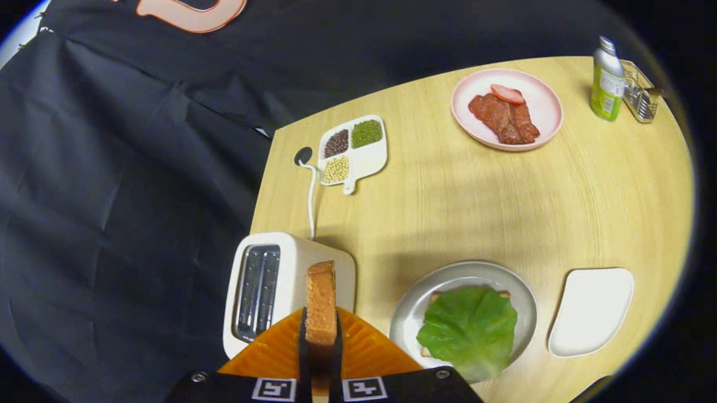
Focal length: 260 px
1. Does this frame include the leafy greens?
yes
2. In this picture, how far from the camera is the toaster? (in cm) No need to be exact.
Close to 27 cm.
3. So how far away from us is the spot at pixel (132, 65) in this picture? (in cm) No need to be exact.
Roughly 49 cm.
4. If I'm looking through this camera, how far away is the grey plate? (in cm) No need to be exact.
It's about 27 cm away.
